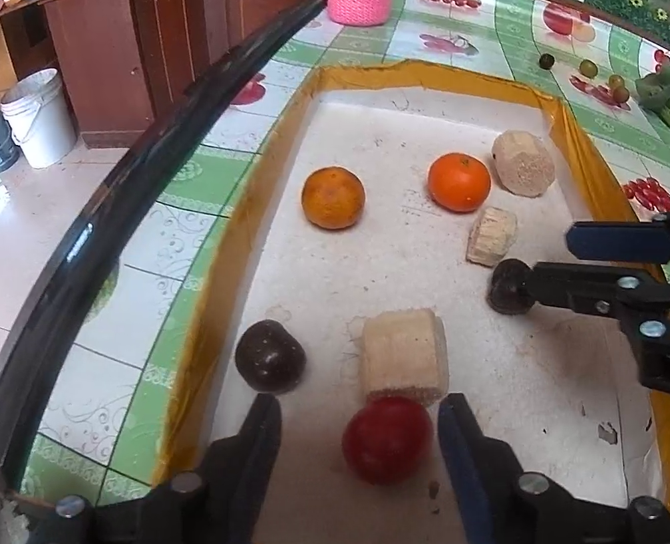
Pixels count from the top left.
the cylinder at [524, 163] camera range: 22.5 centimeters.
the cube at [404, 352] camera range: 14.0 centimeters.
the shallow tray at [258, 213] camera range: 19.0 centimeters.
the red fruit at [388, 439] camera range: 12.1 centimeters.
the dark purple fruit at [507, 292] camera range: 17.4 centimeters.
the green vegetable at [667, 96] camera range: 35.7 centimeters.
